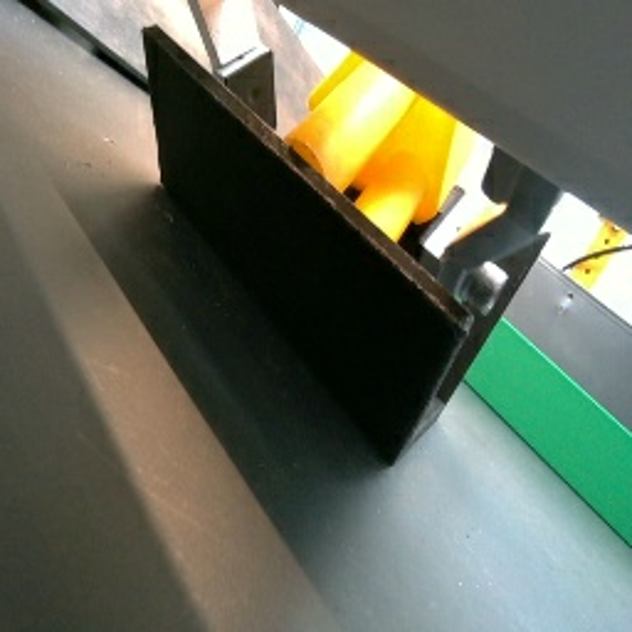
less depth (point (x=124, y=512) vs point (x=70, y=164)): point (x=124, y=512)
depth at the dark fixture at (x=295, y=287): 11 cm
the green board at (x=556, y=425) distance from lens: 29 cm
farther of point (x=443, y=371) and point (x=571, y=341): point (x=571, y=341)
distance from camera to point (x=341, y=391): 11 cm
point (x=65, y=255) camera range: 8 cm
